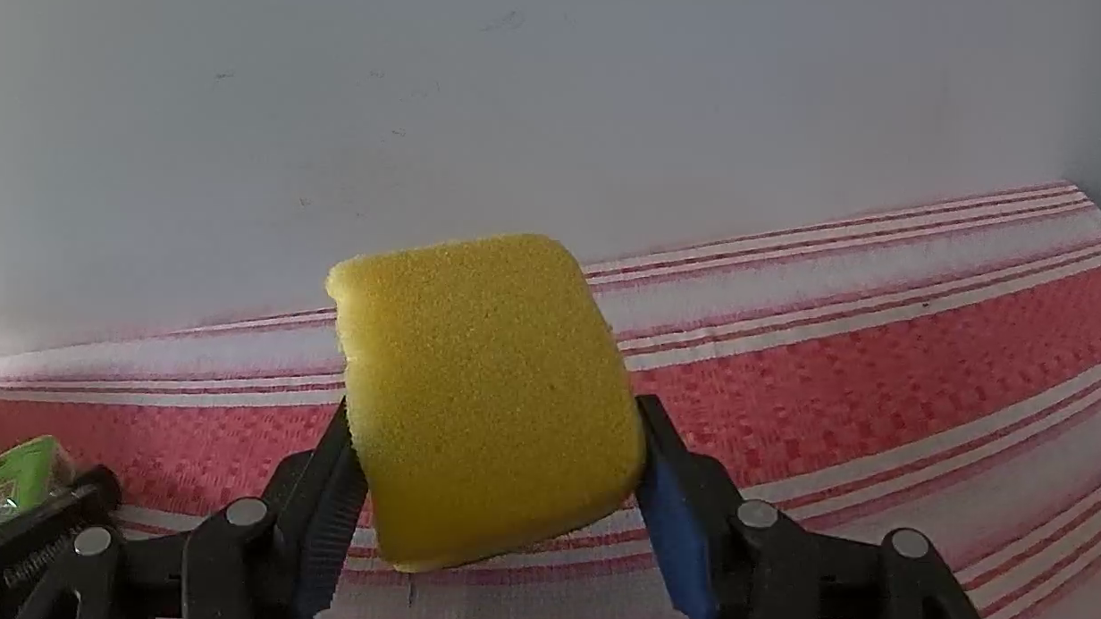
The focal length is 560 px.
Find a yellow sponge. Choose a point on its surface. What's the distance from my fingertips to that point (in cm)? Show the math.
Where the fingertips would meet: pixel (495, 416), depth ≈ 12.9 cm
Yellow sponge: pixel (483, 408), depth ≈ 9.7 cm
Forward = object depth − fingertip depth = 9.7 − 12.9 = -3.2 cm
Right of the fingertips ≈ -0.2 cm
Down from the fingertips ≈ -1.1 cm
Straight-line distance = √(forward² + right² + down²) = √((-3.2)² + (-0.2)² + (-1.1)²) = 3.4 cm
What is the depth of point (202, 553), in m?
0.061
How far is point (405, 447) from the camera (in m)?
0.093
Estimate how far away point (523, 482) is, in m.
0.090
